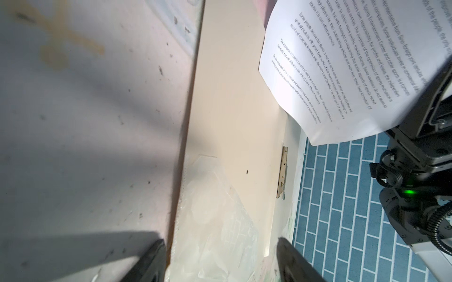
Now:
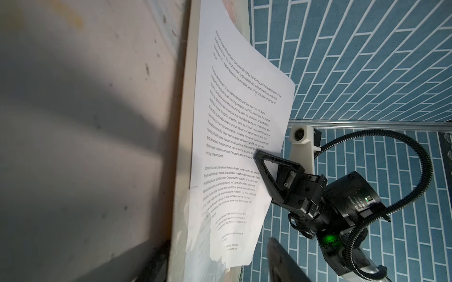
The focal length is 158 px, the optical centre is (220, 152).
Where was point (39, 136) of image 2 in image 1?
[84, 133]
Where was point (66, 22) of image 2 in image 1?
[92, 52]
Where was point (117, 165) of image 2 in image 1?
[139, 150]
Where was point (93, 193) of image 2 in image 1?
[122, 170]
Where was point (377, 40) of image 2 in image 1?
out of view
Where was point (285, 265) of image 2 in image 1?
on the gripper
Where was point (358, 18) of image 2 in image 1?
out of view
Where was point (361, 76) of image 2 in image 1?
out of view
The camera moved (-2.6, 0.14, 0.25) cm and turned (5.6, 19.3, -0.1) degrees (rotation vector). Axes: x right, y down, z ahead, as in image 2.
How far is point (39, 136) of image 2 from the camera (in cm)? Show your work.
In image 1: (84, 133)
Lens distortion: small
Corrected for the turn = (84, 133) rotated by (-5.6, -19.3, 0.1) degrees = (-51, 143)
Parallax in x = -51 - 39 = -90 px
Pixels from centre = -51 - 220 = -271 px
Depth = (focal length * move right - pixels from centre * move ahead) / parallax = (158 * (-2.6) - (-271) * 0.25) / (-90) = (-410.8 - (-67.75)) / (-90) = -343.05 / (-90) = 3.8 cm
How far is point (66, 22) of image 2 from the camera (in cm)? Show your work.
In image 1: (92, 52)
Lens distortion: small, but non-square pixels can throw off triangulation
Depth by eye ~ 4.2 cm
